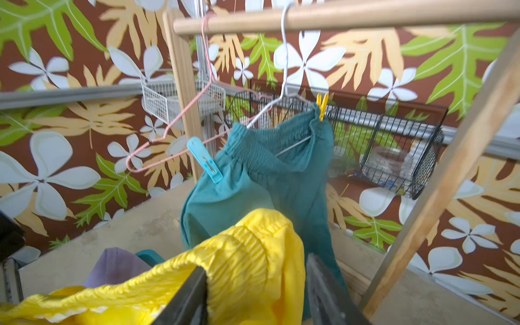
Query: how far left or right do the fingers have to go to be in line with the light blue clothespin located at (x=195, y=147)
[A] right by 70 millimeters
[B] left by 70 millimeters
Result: [B]
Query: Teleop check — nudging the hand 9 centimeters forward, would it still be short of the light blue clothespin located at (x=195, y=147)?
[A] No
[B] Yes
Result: [B]
